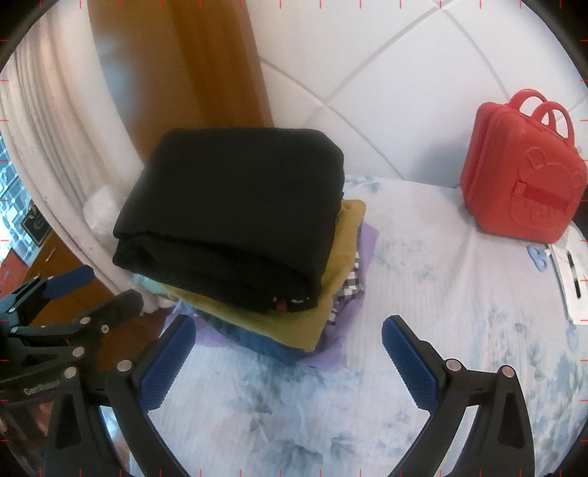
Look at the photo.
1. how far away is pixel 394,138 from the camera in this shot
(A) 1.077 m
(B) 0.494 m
(B)
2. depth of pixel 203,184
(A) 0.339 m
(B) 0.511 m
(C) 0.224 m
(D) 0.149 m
(C)
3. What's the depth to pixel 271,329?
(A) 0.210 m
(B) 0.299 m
(A)
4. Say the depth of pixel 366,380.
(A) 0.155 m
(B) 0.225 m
(B)
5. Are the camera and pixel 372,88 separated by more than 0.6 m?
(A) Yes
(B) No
(B)
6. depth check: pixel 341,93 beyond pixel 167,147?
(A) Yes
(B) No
(A)
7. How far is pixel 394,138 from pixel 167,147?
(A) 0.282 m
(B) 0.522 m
(B)
